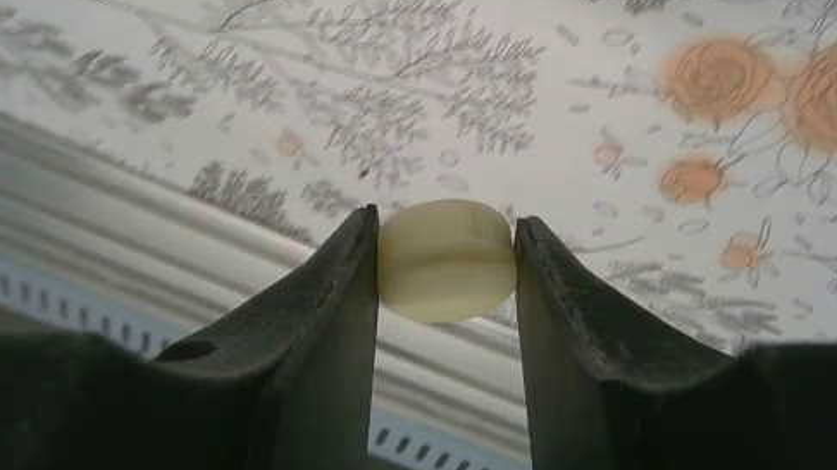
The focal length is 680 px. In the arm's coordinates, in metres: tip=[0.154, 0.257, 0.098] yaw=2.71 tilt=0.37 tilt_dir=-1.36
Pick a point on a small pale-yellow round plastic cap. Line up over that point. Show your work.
Small pale-yellow round plastic cap: at (446, 252)
Going straight down, the gripper lands at: (450, 227)
Error right in the picture: about 0.002 m
Error up in the picture: about 0.004 m
Picture right, in the arm's axes = (cos(yaw), sin(yaw)) = (cos(2.71), sin(2.71)) = (-0.908, 0.418)
Picture up, in the arm's axes = (-sin(yaw), cos(yaw)) = (-0.418, -0.908)
Move = error right * picture right + error up * picture up = 0.002 * (-0.908, 0.418) + 0.004 * (-0.418, -0.908) = (-0.003, -0.003) m
Goal = tip + move = (0.154, 0.257) + (-0.003, -0.003) = (0.151, 0.254) m
Distance to move = sqrt((-0.003)^2 + (-0.003)^2) = 0.004 m
Lined up before the move (within 0.02 m)? 0.004 < 0.02, so yes
